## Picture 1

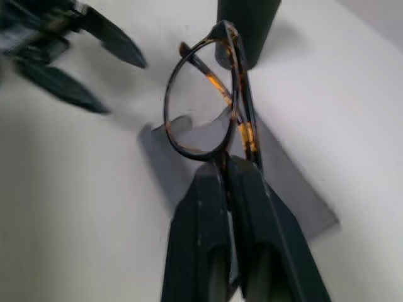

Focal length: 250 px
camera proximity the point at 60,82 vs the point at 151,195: the point at 60,82
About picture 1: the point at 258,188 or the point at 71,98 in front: the point at 258,188
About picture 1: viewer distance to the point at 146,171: 23.0 cm
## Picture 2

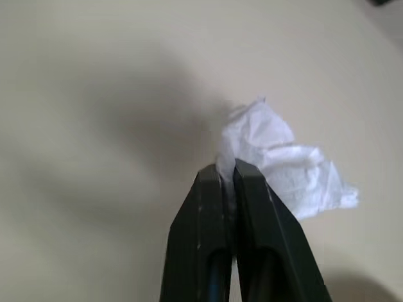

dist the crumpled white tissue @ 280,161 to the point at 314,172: 1.5 cm
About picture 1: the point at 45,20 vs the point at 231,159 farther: the point at 45,20
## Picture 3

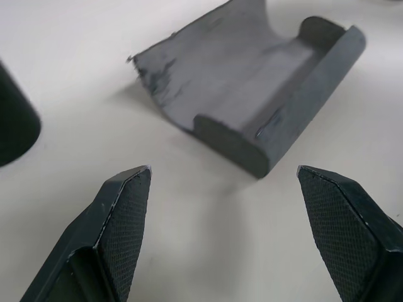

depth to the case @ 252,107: 18.7 cm
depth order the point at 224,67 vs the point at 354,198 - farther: the point at 224,67
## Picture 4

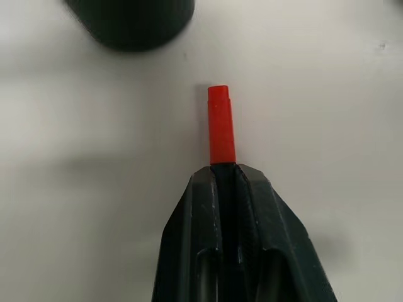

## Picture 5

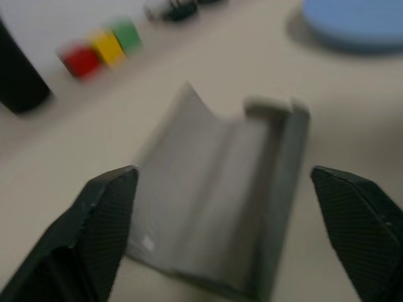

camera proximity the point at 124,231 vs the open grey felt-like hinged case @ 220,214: the point at 124,231
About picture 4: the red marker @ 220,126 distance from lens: 10.3 cm
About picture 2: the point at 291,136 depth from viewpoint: 11.5 cm
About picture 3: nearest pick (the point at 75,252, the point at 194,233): the point at 75,252
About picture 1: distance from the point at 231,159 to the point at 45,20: 19.4 cm
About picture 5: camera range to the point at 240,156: 20.5 cm
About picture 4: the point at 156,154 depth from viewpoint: 10.9 cm
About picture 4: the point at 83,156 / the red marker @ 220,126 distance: 6.2 cm
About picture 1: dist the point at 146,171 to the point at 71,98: 8.8 cm
